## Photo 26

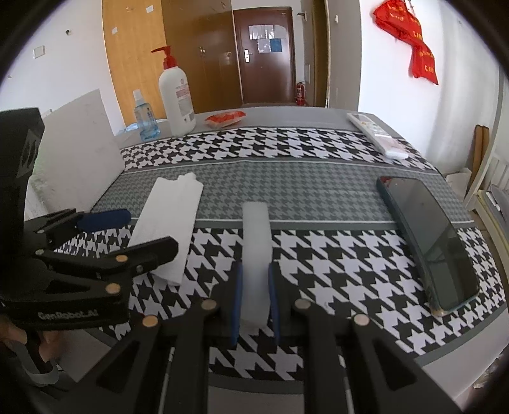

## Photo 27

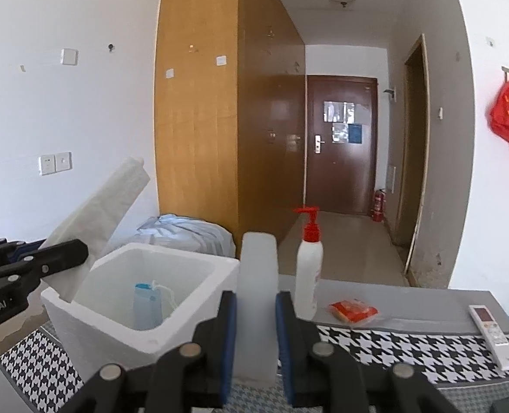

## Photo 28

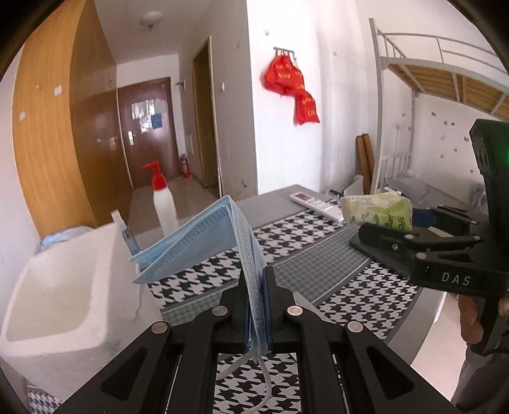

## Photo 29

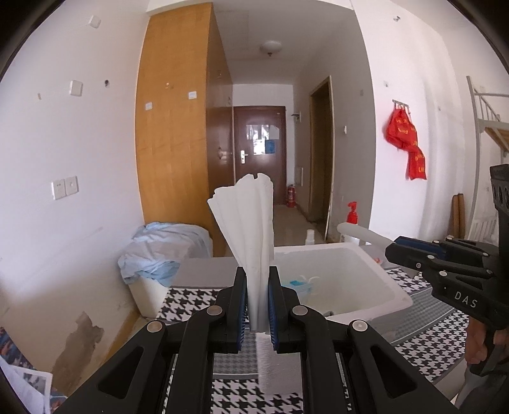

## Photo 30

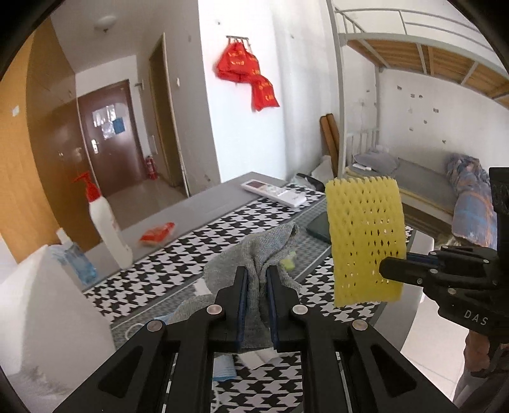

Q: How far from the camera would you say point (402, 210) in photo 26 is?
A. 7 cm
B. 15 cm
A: B.
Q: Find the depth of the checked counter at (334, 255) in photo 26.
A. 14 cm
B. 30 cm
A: A.
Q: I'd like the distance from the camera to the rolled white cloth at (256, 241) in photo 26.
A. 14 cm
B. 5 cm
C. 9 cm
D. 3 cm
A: A.
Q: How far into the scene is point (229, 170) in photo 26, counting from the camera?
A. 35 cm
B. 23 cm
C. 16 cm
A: B.
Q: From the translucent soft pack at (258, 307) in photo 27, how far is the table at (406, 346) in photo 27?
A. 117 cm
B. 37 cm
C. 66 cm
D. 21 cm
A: B.
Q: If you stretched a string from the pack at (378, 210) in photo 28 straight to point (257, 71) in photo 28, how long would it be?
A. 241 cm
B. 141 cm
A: B.
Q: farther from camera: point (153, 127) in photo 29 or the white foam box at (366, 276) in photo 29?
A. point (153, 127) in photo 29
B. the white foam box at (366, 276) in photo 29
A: A.
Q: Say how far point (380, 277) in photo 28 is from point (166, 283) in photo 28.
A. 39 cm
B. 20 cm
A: A.
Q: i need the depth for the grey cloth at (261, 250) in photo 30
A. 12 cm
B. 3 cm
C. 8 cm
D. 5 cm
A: A.
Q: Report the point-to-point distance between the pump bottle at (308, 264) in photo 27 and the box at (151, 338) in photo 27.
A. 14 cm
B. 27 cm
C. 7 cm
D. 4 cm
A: B.
